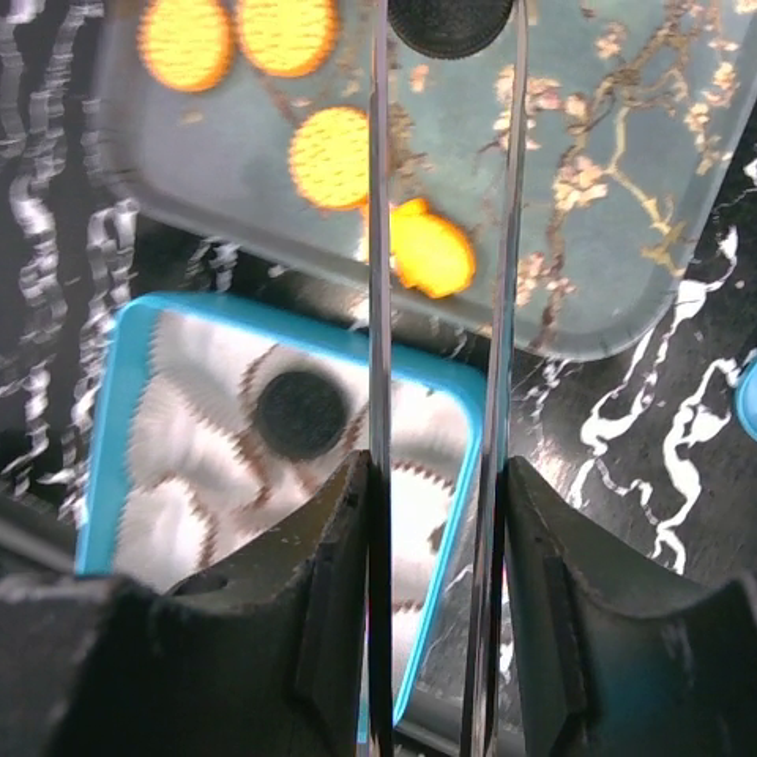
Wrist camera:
[request] How much is the width of the black round cookie at <303, 413> in cm? Number only.
[reply] 4.5
[request] In this picture, how far from the camera is the black round cookie at <303, 413> in cm? Number only.
[reply] 31.2
